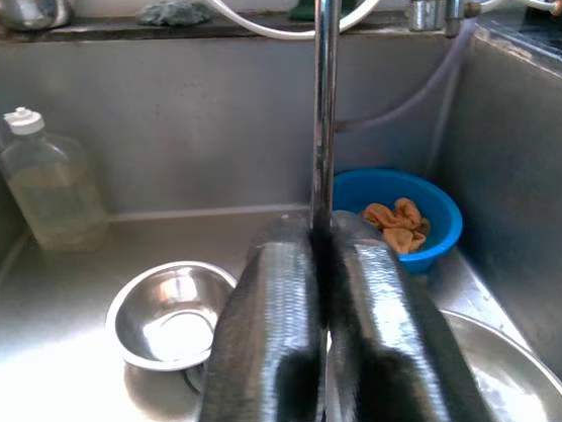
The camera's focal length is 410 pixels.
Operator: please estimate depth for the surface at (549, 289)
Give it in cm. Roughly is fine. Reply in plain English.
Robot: The camera is 33 cm from the surface at (549, 289).
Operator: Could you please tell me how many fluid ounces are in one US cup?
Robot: 8 US fluid ounces
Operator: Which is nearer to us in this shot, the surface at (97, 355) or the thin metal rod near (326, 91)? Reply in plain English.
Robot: It looks like the thin metal rod near (326, 91) is nearer.
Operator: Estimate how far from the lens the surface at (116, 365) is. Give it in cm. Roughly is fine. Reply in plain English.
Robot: Depth: 36 cm.
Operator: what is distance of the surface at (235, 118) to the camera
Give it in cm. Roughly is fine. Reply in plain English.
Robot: 46 cm or so.
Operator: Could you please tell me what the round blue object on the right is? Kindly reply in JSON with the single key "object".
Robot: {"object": "plastic tub"}
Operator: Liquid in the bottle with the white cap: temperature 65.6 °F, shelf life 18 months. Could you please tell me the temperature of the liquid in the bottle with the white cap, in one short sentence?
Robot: The liquid's temperature is 65.6 °F.
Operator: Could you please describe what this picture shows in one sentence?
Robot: A gripper's two dark fingers are around a thin metal rod above a metal sink that holds steel bowls, a blue plastic tub with an orange-brown cloth in it, and a clear bottle with a white cap.
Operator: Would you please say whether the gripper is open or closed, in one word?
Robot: Closed
